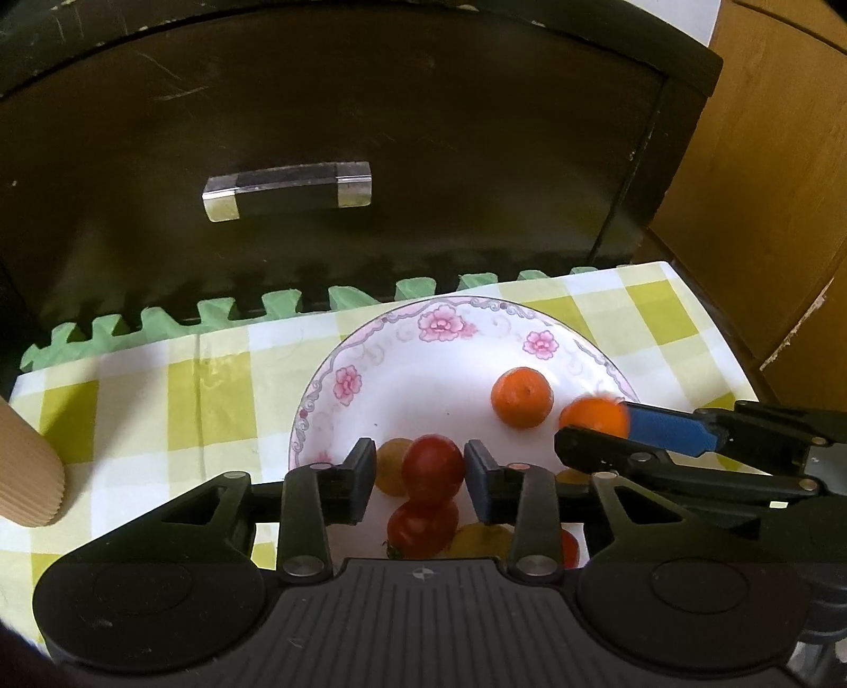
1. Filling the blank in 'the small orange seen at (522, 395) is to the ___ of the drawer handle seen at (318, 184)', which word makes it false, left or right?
left
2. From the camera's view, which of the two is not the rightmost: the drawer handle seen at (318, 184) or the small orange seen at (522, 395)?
the drawer handle
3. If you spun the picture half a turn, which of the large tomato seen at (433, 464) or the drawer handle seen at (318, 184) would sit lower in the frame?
the drawer handle
